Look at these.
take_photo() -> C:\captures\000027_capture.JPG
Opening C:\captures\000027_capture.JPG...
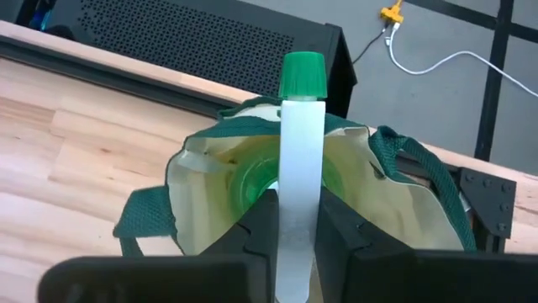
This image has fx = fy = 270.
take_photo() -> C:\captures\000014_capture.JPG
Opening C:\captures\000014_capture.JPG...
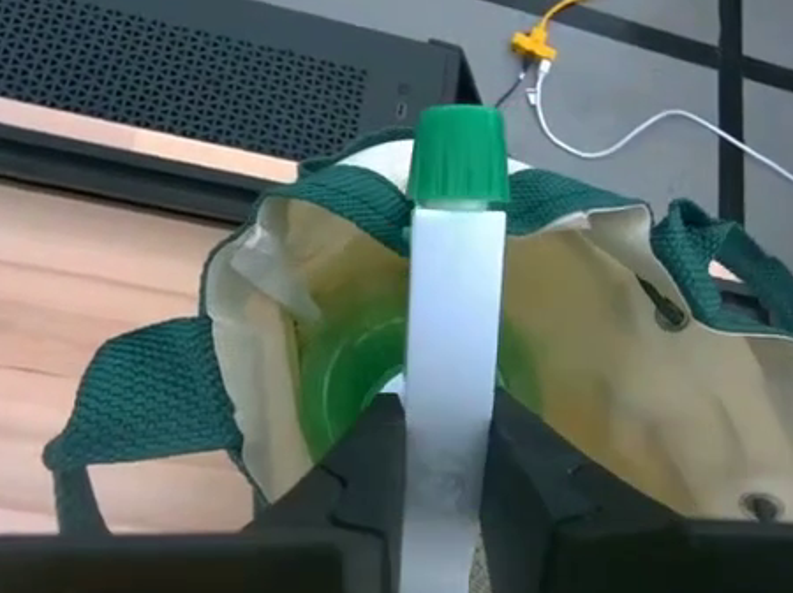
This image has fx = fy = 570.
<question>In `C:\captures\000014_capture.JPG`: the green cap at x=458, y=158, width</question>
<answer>About 15 millimetres, judging by the image.</answer>
